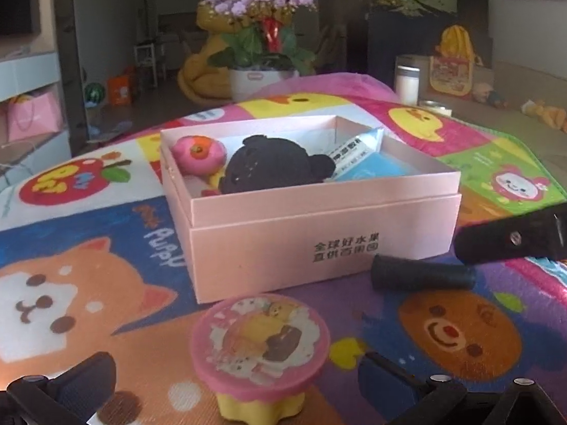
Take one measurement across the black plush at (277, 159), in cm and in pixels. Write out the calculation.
Physical size: about 6.8 cm
Opposite edges: (226, 166), (324, 154)
Size in the image = sqrt((324 - 226)^2 + (166 - 154)^2) = 99 px
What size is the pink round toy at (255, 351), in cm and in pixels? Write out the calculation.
Physical size: about 5.8 cm
Opposite edges: (223, 417), (283, 296)
Size in the image = sqrt((283 - 223)^2 + (417 - 296)^2) = 135 px
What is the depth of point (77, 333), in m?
0.214
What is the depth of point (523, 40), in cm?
155.7
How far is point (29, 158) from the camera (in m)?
1.704
